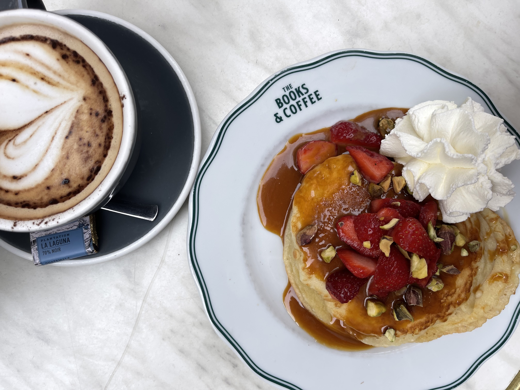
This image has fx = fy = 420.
Prompt: For this image, determine the depth of the chocolate bar in wrapper.
Options: 16 centimeters | 27 centimeters
Response: 27 centimeters

Prompt: What is the depth value of the spoon handle seen at (132, 209)?
Options: 27 centimeters | 43 centimeters
Response: 27 centimeters

Prompt: Distance of the strawberry piece seen at (390, 273) relative to the spoon handle seen at (132, 209)?
Options: 50 centimeters | 10 centimeters | 17 centimeters | 29 centimeters
Response: 17 centimeters

